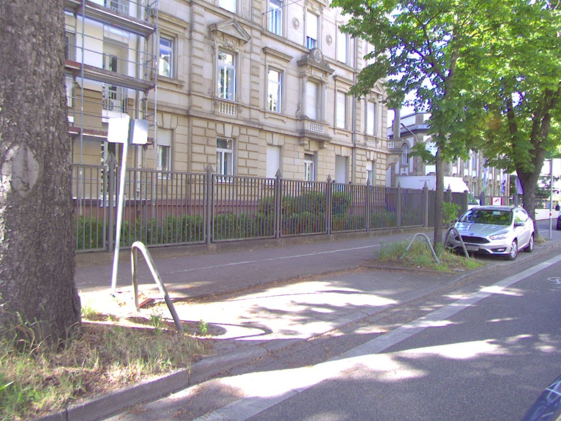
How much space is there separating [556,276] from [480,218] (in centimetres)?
500

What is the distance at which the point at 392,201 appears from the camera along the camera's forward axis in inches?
653

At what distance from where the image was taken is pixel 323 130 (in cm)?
2200

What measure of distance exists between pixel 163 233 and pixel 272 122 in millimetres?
11918

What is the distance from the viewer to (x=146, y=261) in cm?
788

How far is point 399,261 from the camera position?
9.16 metres

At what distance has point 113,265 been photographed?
7.33 meters

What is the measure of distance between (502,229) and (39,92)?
465 inches

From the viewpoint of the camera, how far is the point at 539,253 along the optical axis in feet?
42.5

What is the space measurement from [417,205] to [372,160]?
8920 mm

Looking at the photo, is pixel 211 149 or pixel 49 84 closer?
pixel 49 84

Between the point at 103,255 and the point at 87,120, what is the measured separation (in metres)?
7.29

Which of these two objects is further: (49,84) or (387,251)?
(387,251)

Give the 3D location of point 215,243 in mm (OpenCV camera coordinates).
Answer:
(-1674, 821, 9665)

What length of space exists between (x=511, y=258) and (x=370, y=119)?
16568mm

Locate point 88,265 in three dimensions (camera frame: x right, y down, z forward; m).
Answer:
(-3.74, 1.04, 7.20)

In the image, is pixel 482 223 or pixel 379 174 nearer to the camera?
pixel 482 223

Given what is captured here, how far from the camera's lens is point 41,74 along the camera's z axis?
2912mm

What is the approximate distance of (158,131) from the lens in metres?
15.1

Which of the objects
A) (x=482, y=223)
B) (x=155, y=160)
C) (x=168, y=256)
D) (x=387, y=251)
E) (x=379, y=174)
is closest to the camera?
(x=168, y=256)

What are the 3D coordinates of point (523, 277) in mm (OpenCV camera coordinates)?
(5125, 1354, 8579)

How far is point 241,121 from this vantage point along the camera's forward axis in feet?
57.5

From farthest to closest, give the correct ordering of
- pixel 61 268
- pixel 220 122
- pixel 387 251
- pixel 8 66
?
pixel 220 122 → pixel 387 251 → pixel 61 268 → pixel 8 66
